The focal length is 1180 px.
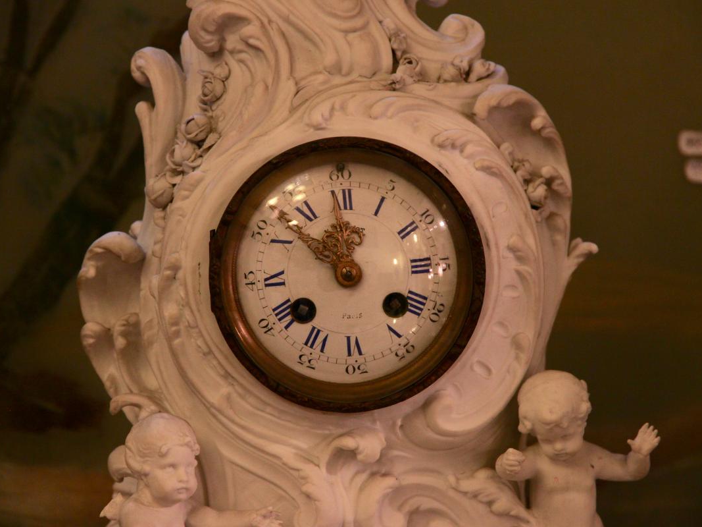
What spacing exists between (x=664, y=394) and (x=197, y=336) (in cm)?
138

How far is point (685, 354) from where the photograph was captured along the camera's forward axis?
295 cm

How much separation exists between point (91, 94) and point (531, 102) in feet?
4.68

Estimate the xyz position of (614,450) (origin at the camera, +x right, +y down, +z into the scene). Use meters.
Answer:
(0.65, 0.46, 2.92)

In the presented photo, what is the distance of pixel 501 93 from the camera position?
82.9 inches

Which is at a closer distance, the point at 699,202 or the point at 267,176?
the point at 267,176

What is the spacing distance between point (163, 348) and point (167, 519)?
331mm

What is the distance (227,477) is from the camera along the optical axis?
2074 mm

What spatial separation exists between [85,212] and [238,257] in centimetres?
121

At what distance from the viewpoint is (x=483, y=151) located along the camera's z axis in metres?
2.08

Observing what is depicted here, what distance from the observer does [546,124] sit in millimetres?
2122

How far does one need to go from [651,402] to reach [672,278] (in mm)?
317

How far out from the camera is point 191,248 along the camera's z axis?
6.78ft

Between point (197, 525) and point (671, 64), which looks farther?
point (671, 64)

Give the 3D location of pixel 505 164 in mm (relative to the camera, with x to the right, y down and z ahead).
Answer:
(276, -177, 2100)

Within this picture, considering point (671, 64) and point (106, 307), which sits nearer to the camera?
point (106, 307)

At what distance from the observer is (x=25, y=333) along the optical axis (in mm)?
3037

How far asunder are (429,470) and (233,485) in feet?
1.14

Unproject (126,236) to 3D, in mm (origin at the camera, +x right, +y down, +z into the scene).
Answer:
(-409, -49, 2146)

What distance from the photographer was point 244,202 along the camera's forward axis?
201 cm

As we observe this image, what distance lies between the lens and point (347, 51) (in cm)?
214
